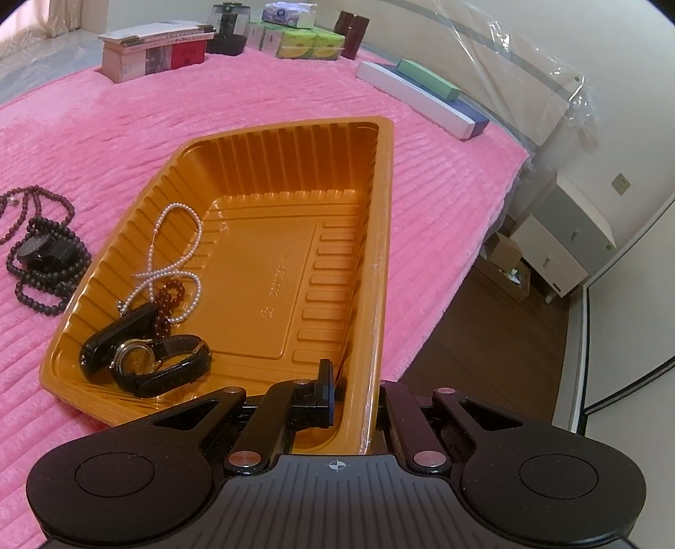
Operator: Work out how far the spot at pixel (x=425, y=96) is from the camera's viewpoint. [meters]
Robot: ~0.672 m
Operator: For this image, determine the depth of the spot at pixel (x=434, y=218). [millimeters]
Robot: ~406 mm
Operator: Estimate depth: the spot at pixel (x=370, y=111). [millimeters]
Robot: ~586 mm
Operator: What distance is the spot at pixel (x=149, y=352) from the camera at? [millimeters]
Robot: ~185 mm
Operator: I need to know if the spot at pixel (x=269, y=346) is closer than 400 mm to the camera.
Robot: yes
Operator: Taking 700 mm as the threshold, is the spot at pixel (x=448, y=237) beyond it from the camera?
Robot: no
